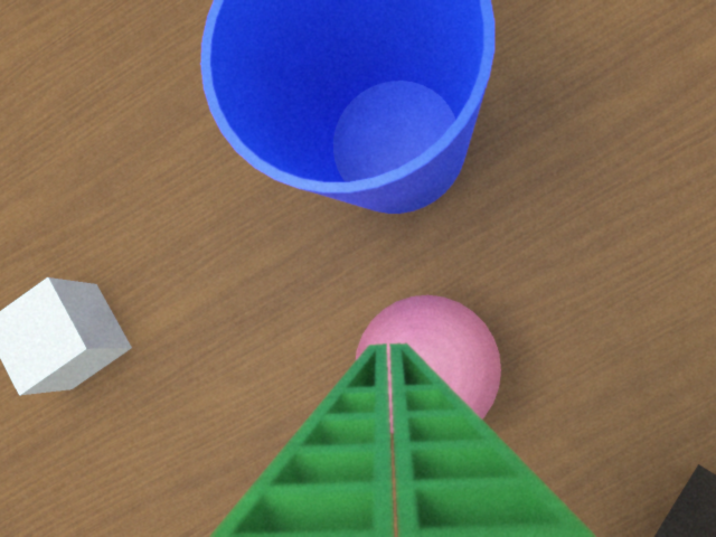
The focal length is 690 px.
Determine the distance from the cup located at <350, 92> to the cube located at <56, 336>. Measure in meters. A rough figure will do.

Best guess: 0.16 m.

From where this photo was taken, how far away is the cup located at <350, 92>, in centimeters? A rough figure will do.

31 cm, roughly.

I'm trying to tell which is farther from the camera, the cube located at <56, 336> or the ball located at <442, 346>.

The cube, I'd say.

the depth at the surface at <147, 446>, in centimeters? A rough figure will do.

I'd say 32 cm.

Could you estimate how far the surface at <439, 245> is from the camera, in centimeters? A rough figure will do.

30 cm, roughly.

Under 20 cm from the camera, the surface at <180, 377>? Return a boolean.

False

